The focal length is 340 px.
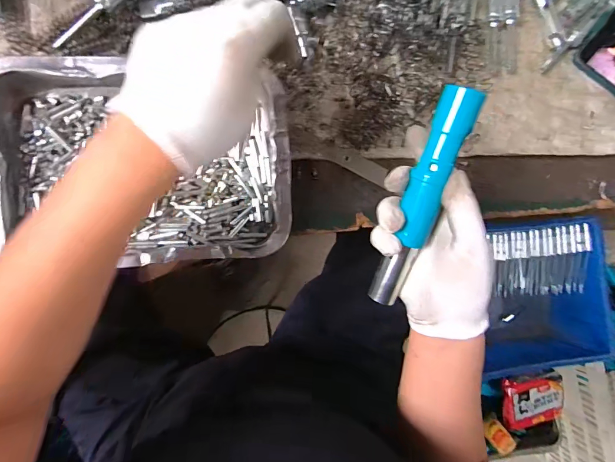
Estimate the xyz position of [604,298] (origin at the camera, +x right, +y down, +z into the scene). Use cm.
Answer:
(53.7, 12.2, 62.5)

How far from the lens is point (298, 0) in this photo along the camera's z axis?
352 mm

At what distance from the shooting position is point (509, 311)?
0.718 meters

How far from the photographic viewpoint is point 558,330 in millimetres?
682

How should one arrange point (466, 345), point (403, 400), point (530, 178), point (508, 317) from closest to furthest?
point (466, 345)
point (403, 400)
point (530, 178)
point (508, 317)

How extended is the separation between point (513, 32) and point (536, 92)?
0.074 m

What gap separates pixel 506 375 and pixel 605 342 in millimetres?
183

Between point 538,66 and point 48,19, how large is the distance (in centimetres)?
52.5

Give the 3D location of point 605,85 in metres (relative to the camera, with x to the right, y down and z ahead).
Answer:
(0.356, -0.173, 0.412)

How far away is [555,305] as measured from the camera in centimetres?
68.1

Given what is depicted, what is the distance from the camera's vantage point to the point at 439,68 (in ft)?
1.269

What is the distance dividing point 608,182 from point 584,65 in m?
0.142

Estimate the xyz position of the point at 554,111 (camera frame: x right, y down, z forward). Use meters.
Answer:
(0.292, -0.141, 0.407)

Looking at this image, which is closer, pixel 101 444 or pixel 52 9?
pixel 52 9

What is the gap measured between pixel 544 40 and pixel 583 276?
0.464 m

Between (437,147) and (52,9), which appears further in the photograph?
(52,9)

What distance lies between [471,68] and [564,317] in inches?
21.90

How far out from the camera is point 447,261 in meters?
0.261

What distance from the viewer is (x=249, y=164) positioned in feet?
1.131

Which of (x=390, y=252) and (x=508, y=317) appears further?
(x=508, y=317)

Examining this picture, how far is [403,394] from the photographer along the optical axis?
33.6 centimetres

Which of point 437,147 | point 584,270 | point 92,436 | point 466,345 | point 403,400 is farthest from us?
point 584,270

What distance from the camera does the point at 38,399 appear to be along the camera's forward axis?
0.759 ft
